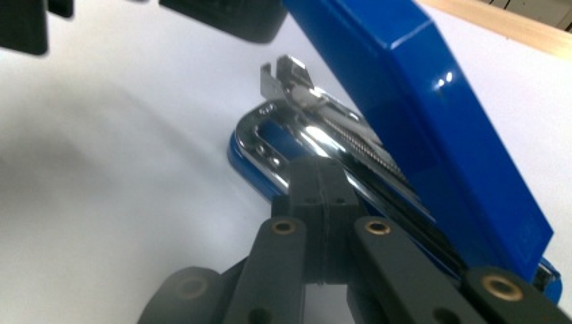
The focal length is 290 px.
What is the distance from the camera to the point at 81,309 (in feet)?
0.32

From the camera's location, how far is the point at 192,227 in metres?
0.12

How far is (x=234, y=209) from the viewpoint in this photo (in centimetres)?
12.2

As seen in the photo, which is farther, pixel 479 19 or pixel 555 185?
pixel 479 19

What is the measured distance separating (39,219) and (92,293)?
42 mm

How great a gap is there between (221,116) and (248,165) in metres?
0.04

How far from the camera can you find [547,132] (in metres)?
0.15

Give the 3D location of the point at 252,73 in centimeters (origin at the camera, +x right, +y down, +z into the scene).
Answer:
(-1.9, -5.3, 17.6)

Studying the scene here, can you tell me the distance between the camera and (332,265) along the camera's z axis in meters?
0.08

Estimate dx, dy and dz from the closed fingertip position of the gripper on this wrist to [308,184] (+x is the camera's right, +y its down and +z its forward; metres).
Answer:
(-0.002, -0.002, -0.029)

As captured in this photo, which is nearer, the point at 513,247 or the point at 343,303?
the point at 513,247

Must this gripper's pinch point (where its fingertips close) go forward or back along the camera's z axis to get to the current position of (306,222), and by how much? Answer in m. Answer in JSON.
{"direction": "back", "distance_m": 0.038}

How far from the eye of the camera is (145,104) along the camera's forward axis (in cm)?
15.7

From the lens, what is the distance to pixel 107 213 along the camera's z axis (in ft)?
0.39

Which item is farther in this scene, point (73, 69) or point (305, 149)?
point (73, 69)

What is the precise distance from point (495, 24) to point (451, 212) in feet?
0.90

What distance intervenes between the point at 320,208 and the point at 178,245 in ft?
0.22

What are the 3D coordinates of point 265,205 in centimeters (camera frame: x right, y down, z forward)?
(-0.8, 1.8, 12.3)

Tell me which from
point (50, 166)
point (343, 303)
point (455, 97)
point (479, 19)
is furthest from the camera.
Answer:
point (479, 19)

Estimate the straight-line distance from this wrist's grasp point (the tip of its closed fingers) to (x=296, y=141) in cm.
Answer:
1.8

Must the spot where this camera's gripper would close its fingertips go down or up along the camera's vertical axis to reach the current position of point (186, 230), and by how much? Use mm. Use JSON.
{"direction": "down", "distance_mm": 19}

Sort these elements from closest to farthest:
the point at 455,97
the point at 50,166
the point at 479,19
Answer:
the point at 455,97 → the point at 50,166 → the point at 479,19

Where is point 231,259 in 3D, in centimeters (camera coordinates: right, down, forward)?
(-2.0, 3.7, 11.0)

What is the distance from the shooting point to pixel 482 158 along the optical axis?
6.9 centimetres

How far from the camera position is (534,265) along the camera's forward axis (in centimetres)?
6.7

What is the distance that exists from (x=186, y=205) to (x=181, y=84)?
80mm

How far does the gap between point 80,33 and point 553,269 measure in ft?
0.91
